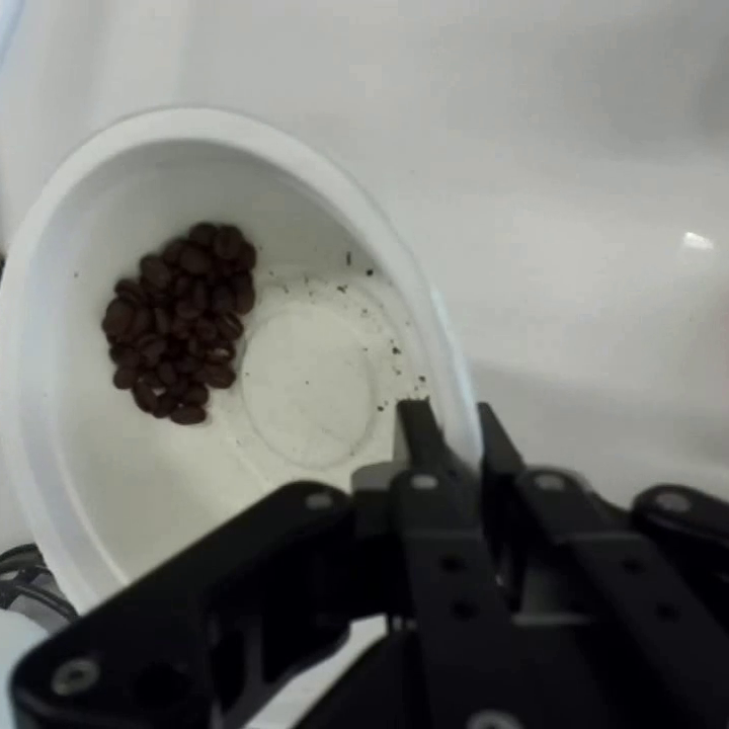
The real width of the beans at (185, 317) is roughly 4 cm.
Along the camera's viewing axis, the beans at (185, 317) is 21 cm out.
The span of the beans at (185, 317) along its longest direction is 6 cm.
